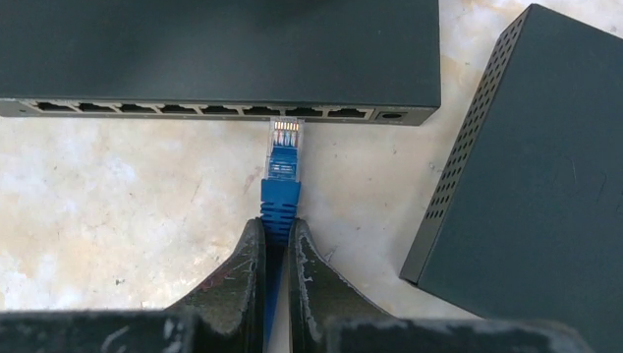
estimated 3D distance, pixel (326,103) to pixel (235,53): 3.3cm
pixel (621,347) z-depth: 12.6cm
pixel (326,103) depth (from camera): 13.7cm
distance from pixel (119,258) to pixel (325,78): 9.7cm
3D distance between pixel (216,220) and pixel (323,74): 6.4cm
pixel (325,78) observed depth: 13.6cm
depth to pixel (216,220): 15.3cm
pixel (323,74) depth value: 13.6cm
